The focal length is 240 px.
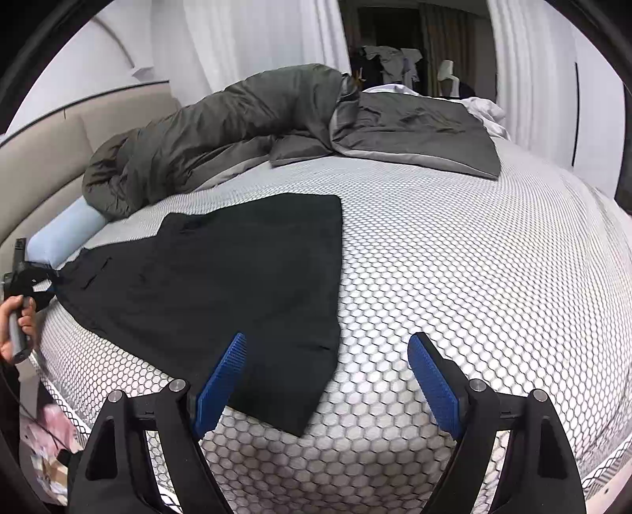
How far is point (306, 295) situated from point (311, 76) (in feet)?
2.272

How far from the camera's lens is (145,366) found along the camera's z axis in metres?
0.193

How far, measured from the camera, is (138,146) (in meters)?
0.524

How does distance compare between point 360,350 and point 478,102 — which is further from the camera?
point 478,102

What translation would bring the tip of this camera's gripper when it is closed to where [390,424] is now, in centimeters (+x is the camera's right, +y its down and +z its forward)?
(4.8, 7.4, 1.3)

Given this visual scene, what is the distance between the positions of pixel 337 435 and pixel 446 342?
0.117 metres

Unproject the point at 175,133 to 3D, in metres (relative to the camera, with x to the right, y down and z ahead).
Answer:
(-0.438, -0.406, 0.538)

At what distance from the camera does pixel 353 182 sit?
448 mm

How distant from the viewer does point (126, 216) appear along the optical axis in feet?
1.959

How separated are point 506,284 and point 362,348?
0.183m

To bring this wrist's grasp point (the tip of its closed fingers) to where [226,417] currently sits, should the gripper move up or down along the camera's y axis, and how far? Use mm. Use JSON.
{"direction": "down", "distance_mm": 83}

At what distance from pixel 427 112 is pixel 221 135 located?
2.175 feet

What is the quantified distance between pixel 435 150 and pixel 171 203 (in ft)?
2.331

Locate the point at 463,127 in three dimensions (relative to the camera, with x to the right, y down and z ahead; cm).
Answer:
(45.6, -45.5, 57.9)

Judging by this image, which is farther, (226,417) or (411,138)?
(411,138)

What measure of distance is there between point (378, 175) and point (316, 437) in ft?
1.523

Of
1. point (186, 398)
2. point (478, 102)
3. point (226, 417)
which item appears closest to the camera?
point (186, 398)

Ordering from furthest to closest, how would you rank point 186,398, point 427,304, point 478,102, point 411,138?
1. point 478,102
2. point 411,138
3. point 427,304
4. point 186,398

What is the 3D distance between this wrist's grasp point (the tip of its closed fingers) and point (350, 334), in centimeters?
8.2

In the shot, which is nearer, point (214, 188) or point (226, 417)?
point (226, 417)

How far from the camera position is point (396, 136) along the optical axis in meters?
0.547

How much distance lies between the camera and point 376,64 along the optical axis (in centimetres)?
218.0

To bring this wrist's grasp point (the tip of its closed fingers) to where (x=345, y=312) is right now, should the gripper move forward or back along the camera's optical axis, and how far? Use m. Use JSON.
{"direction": "forward", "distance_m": 0.093}

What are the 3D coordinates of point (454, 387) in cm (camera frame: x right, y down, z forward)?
(4.8, 4.3, 6.9)

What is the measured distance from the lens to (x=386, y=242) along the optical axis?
29.5cm

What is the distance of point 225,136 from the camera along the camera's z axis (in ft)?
2.020

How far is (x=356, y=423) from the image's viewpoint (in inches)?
5.75
